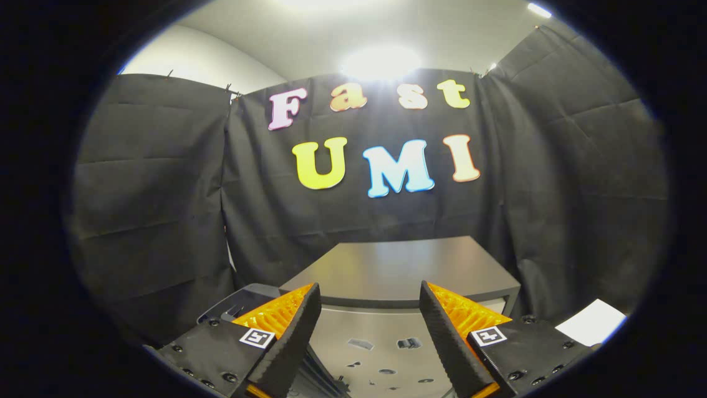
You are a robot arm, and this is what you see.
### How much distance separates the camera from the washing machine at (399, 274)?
Approximately 33.3 cm.

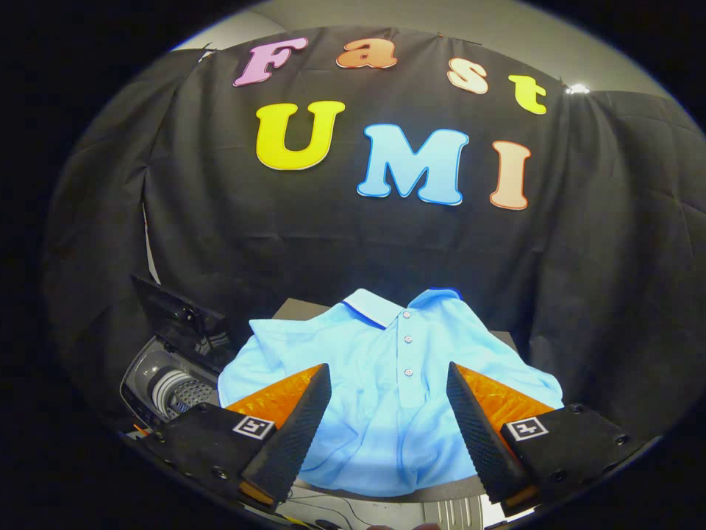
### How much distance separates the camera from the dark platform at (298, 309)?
Approximately 38.7 cm.

